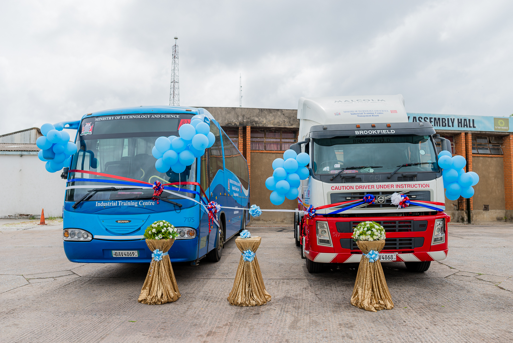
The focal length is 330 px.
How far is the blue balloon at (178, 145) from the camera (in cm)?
476.2
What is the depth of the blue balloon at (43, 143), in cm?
538.7
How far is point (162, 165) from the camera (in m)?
4.805
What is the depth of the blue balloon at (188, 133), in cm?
475.8
